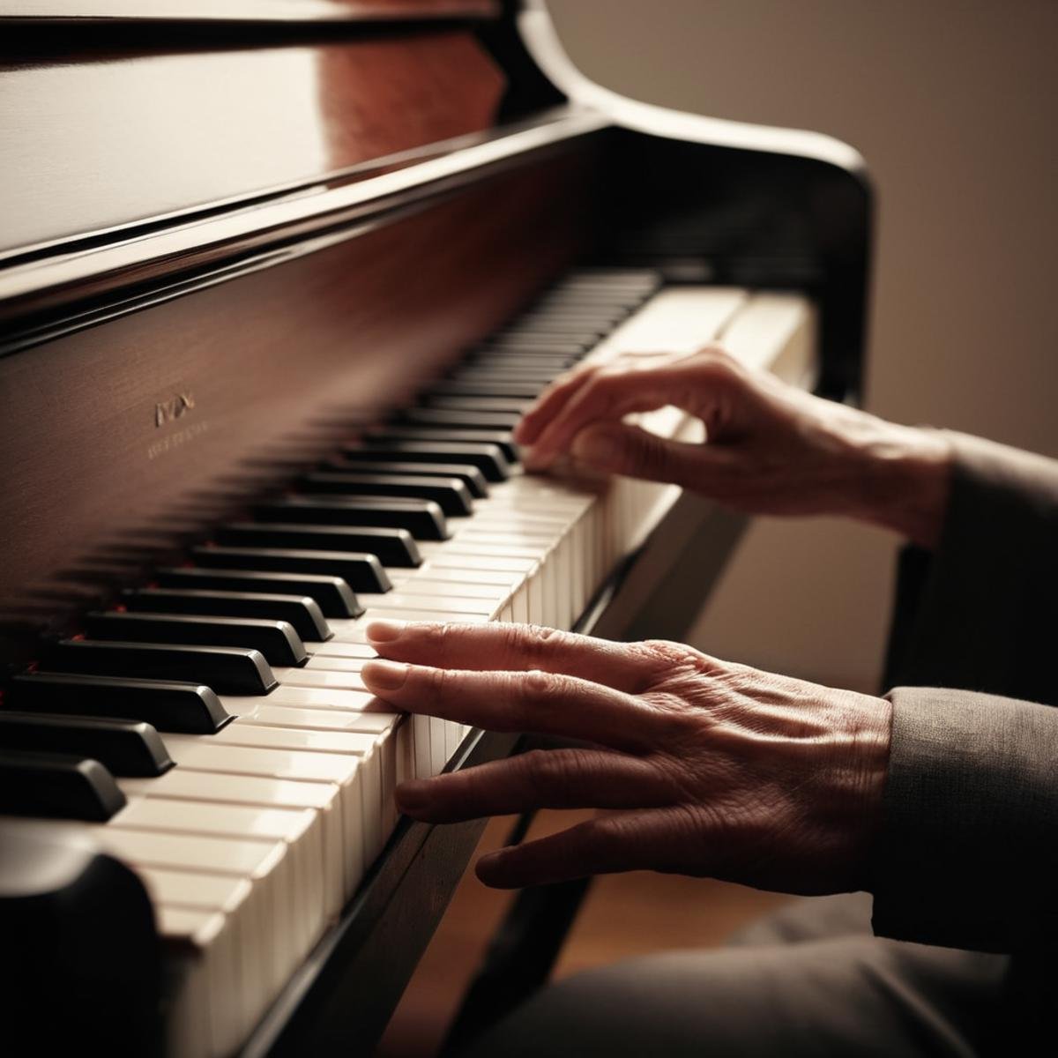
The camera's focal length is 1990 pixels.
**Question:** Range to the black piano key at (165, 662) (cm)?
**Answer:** 72.6 centimetres

